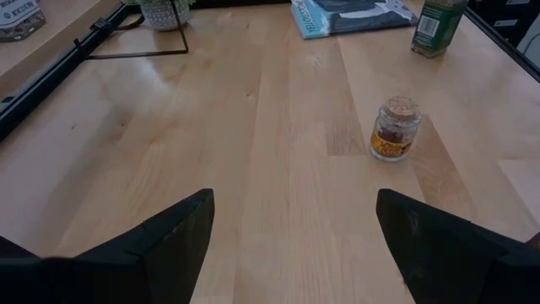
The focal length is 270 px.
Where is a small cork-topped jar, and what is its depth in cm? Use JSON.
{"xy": [400, 117], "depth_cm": 25.1}
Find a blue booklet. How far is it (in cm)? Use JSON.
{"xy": [325, 17], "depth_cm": 52.6}
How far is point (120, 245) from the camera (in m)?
0.064
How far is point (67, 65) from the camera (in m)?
0.469
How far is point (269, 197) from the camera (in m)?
0.265
